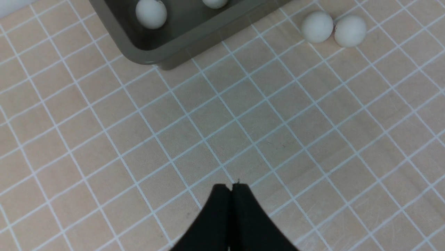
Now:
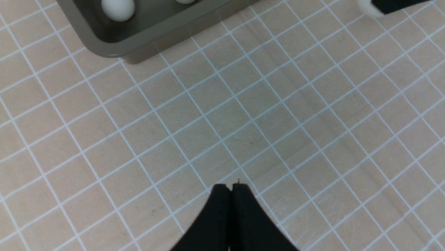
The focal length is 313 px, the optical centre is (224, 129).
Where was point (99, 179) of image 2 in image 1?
[136, 182]
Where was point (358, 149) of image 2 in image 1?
[396, 151]
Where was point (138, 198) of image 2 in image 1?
[173, 200]
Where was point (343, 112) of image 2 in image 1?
[380, 113]
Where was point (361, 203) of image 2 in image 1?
[400, 207]
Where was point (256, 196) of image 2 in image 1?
[290, 200]
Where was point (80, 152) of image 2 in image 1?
[118, 156]
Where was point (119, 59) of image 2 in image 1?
[154, 66]
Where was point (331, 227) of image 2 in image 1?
[368, 233]
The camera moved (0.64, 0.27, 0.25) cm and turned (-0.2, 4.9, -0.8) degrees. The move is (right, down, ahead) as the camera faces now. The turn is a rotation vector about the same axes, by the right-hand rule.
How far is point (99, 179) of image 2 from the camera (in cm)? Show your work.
Same point in image 1: (136, 182)
Lens distortion: small
Corrected for the turn = (136, 182) rotated by (0.2, -4.9, 0.8) degrees = (106, 181)
Shift in x = 106 − 99 = 7 px, too small to triangulate
Estimated depth ≈ 35.9 cm
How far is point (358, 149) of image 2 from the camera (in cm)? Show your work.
Same point in image 1: (396, 151)
Lens distortion: small
Corrected for the turn = (396, 151) rotated by (0.2, -4.9, 0.8) degrees = (362, 151)
Shift in x = 362 − 358 = 4 px, too small to triangulate
Estimated depth ≈ 39.7 cm
